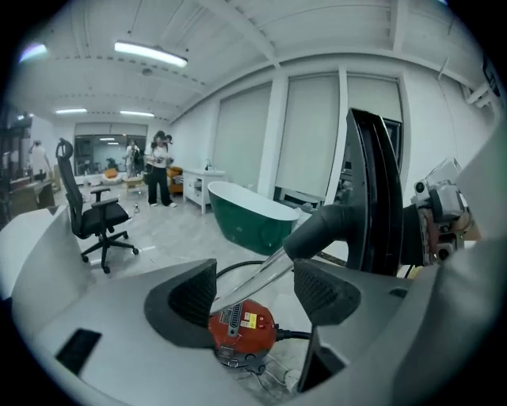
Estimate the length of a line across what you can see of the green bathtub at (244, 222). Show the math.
Real size ≈ 78.2 cm
Edge pixels: (235, 244), (257, 193)
Size in the image = √((257 − 235)² + (244 − 193)²) = 56 px
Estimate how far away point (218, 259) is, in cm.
113.3
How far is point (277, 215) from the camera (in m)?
1.500
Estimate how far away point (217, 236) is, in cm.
153.0
